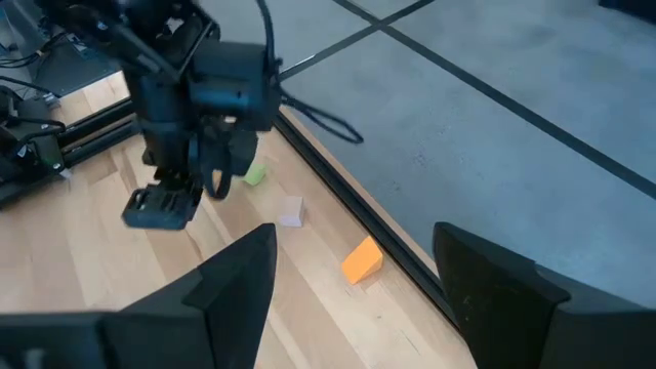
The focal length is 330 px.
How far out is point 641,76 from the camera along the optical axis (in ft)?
5.25

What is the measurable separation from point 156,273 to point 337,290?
234 mm

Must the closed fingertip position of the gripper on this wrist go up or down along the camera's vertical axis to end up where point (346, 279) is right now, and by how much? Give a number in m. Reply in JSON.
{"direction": "down", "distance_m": 0.095}

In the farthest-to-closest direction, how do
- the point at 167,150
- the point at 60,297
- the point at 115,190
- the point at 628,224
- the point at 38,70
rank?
the point at 38,70, the point at 628,224, the point at 115,190, the point at 60,297, the point at 167,150

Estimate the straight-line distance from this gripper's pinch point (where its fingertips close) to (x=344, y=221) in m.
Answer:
0.33

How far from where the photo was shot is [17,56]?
1815 mm

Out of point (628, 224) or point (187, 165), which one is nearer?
point (187, 165)

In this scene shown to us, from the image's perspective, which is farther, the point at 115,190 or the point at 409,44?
the point at 409,44

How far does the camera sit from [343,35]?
2010 millimetres

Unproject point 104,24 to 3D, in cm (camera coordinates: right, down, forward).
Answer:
(-16.2, -11.6, 23.7)

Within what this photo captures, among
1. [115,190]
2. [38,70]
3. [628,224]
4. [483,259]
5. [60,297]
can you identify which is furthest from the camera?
[38,70]

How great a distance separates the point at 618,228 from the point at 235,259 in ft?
5.16

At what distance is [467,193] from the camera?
1332mm

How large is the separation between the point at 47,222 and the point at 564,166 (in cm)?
164.7

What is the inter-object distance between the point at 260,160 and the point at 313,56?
156.9 cm

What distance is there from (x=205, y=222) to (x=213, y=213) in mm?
17

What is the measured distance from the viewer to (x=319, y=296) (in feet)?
1.29

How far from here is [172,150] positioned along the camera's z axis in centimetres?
30.9

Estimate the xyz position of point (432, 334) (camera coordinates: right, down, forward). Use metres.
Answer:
(0.113, 0.163, 0.361)

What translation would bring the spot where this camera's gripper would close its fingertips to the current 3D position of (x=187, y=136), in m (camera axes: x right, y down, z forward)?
(-0.141, -0.063, 0.198)

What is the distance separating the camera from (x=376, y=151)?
1490mm

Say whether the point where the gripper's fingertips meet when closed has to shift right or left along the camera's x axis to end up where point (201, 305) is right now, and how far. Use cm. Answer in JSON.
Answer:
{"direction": "left", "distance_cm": 3.3}

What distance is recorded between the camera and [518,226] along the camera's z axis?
1.24 metres

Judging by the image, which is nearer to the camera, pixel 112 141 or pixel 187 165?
pixel 187 165

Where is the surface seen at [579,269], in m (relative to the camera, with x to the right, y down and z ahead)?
(0.867, 0.291, 1.138)

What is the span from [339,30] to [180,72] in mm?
1976

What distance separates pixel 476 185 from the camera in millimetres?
1350
